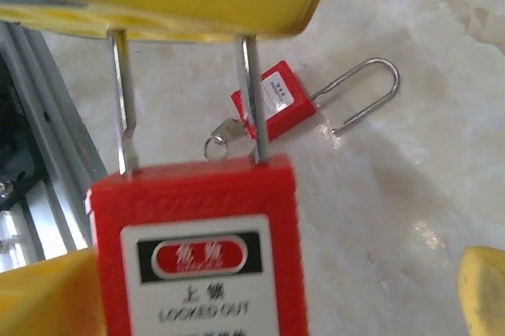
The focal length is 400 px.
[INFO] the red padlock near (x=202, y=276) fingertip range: 2.9 centimeters.
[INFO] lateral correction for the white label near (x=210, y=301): Left.
